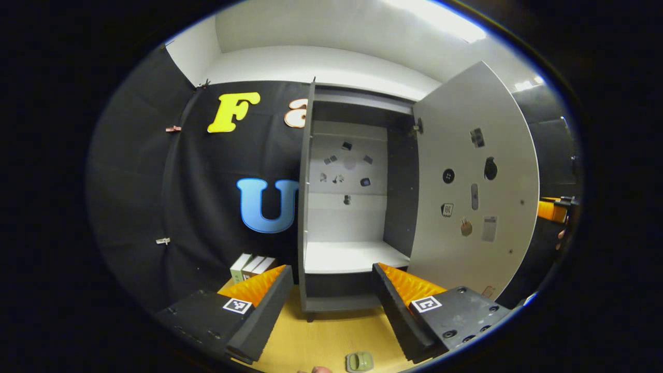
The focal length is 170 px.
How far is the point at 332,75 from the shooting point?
0.898m

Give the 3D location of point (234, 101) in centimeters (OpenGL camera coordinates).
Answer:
(-56.6, 59.3, -73.1)

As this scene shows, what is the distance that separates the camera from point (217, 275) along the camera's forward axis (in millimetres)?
686

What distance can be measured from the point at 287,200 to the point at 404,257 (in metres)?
0.627

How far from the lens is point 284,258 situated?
82.1 centimetres

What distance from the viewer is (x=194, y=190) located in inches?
26.25

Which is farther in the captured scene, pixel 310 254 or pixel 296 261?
pixel 296 261

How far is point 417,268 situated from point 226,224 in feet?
2.906

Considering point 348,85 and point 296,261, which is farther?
point 296,261

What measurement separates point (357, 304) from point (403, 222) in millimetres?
388

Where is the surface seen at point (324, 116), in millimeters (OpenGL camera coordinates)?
(-24, 349, -641)

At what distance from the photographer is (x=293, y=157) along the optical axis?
847mm

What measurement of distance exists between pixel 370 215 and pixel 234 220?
0.693 metres

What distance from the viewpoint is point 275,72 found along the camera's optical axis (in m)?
0.811

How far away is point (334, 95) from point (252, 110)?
58.1cm

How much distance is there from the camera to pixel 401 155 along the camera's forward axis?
0.630m

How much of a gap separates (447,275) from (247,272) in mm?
602

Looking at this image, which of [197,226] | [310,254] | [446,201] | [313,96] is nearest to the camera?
[446,201]

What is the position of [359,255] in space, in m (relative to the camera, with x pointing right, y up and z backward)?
(0.105, -0.272, -0.552)

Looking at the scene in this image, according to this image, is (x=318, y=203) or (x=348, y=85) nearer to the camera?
(x=348, y=85)

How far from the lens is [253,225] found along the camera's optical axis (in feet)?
2.577

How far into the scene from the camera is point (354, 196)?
745mm

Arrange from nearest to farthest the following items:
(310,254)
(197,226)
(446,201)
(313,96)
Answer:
(446,201) → (313,96) → (310,254) → (197,226)
